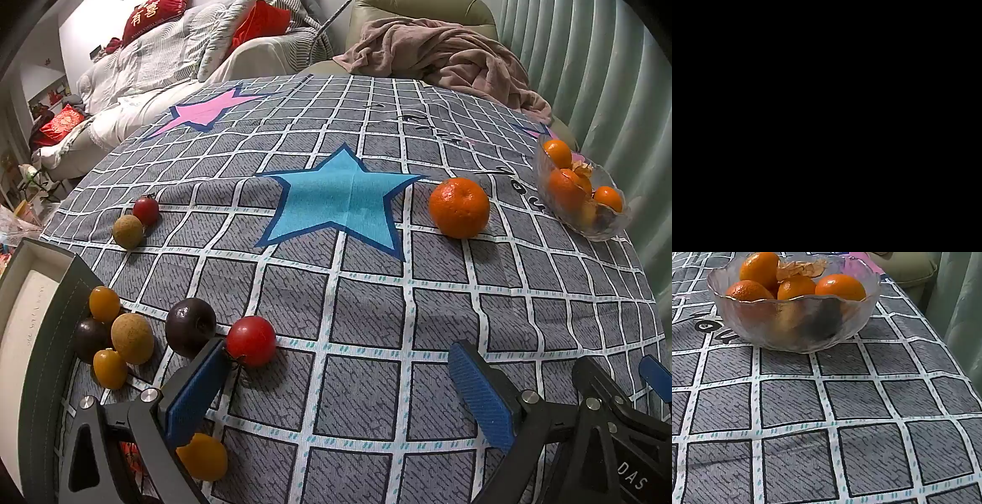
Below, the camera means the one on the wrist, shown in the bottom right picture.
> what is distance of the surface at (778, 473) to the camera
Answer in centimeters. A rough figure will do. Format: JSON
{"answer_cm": 12}
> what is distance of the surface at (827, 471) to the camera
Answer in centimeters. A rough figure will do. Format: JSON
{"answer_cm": 12}
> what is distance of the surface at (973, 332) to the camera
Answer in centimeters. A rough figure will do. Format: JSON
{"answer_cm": 64}
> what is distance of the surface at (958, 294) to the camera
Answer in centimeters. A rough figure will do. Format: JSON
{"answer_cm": 70}
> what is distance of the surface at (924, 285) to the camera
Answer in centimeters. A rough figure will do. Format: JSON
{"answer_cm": 79}
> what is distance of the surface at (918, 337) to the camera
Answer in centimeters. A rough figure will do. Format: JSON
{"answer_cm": 22}
